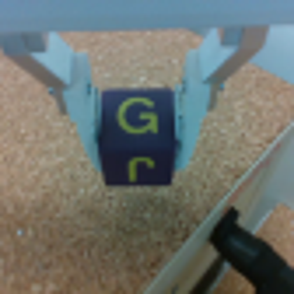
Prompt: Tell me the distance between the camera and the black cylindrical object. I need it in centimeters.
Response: 29.1 centimetres

